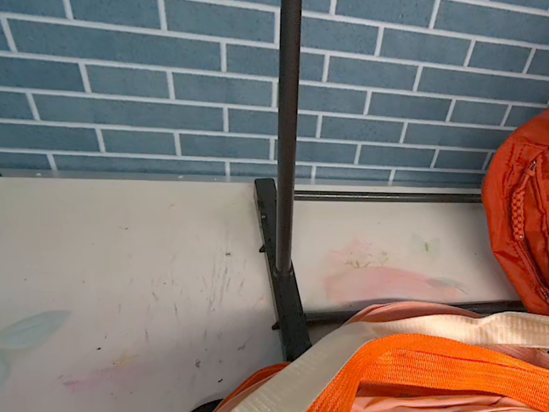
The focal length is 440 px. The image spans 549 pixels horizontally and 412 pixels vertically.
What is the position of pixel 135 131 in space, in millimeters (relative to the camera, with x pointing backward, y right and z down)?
(-598, -156, -83)

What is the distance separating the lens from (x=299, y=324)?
1.495ft

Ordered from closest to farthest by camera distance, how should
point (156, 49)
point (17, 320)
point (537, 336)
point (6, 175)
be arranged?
point (537, 336) < point (17, 320) < point (156, 49) < point (6, 175)

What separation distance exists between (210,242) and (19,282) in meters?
0.180

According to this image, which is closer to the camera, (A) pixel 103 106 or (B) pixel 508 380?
(B) pixel 508 380

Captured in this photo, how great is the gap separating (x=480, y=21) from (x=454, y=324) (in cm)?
36.9

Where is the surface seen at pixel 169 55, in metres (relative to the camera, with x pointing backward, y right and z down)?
(-0.535, -0.106, -0.154)

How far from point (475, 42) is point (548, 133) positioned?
0.175 metres

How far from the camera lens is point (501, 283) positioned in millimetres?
519

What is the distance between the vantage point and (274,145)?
621 millimetres

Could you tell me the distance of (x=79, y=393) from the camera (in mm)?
433

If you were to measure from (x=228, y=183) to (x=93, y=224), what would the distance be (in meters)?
0.158

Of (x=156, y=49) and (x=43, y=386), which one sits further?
(x=156, y=49)

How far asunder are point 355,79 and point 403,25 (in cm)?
8.7

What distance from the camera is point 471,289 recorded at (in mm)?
512

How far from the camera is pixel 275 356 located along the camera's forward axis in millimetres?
453

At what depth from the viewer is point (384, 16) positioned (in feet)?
1.666

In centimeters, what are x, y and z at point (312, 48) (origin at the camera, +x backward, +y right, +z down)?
(-53.3, 4.9, -17.3)

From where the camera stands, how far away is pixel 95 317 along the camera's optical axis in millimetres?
487

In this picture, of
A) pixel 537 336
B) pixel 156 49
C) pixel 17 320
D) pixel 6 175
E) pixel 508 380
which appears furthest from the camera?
pixel 6 175

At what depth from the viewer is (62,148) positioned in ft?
2.005

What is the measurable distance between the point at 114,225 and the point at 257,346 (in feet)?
0.743

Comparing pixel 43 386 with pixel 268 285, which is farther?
pixel 268 285
